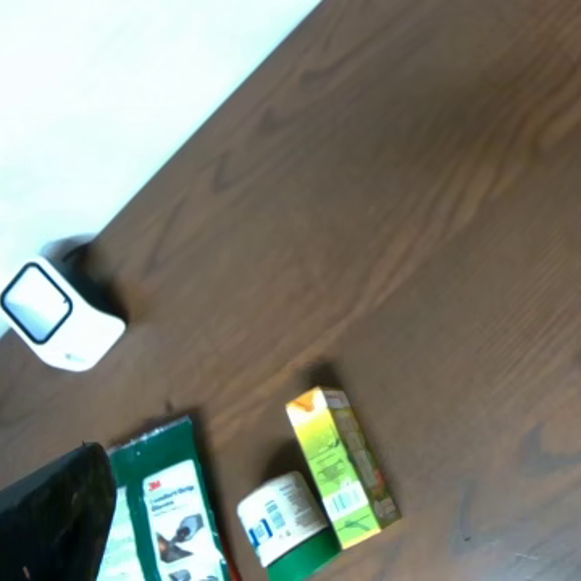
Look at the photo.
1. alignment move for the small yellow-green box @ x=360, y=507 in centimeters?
left 0.5 centimeters; down 27.3 centimeters
